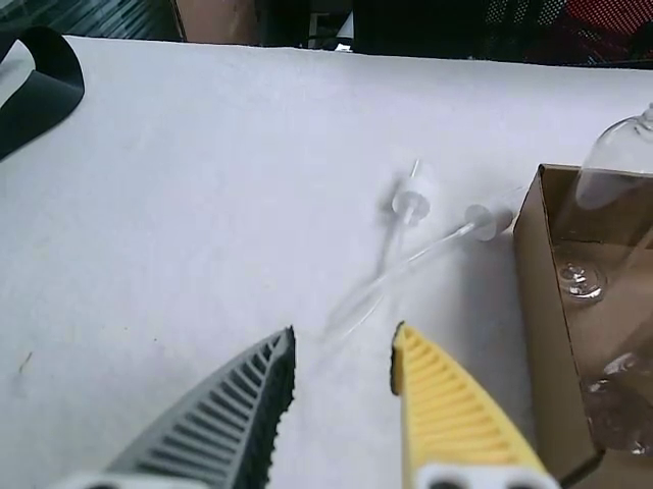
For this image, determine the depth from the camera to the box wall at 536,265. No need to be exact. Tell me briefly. Approximately 21 cm.
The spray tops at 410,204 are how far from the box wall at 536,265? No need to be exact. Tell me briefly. Around 8 cm.
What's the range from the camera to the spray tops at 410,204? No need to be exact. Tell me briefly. 26 cm, roughly.
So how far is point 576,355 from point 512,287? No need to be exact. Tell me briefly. That's roughly 4 cm.
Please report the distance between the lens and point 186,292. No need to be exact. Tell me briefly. Close to 24 cm.
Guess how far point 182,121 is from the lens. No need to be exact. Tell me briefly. Close to 32 cm.
